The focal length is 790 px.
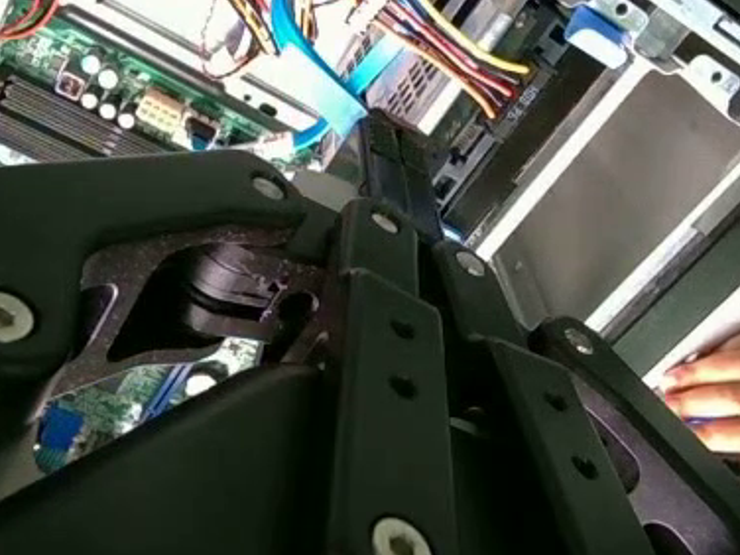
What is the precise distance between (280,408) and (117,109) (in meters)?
0.299

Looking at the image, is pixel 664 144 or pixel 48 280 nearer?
pixel 48 280

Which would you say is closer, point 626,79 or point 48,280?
point 48,280

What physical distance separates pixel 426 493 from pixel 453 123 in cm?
17.5

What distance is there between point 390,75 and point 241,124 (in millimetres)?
109

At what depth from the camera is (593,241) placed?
309 millimetres

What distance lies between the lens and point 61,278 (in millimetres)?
78

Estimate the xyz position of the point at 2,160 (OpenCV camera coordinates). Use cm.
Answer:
(-17.9, -5.7, 36.8)

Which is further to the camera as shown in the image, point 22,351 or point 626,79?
point 626,79

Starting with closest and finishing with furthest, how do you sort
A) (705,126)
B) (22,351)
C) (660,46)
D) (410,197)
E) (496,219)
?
(22,351)
(410,197)
(660,46)
(496,219)
(705,126)

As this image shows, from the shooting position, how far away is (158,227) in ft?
0.309

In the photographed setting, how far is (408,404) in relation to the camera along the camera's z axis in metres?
0.084

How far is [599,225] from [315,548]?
10.39 inches

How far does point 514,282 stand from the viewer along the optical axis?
343 millimetres

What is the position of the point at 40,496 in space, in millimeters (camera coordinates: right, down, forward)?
(-27, 18, 63)

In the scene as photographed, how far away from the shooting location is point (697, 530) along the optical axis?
103 mm

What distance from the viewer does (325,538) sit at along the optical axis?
0.212 feet

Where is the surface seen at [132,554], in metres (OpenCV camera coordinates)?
(-0.019, 0.022, 0.062)

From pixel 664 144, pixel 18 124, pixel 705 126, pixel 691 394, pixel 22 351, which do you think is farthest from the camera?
pixel 691 394

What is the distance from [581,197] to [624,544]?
0.263m

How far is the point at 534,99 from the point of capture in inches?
8.33

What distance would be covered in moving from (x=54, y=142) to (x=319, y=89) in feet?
0.768

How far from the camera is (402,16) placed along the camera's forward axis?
199mm
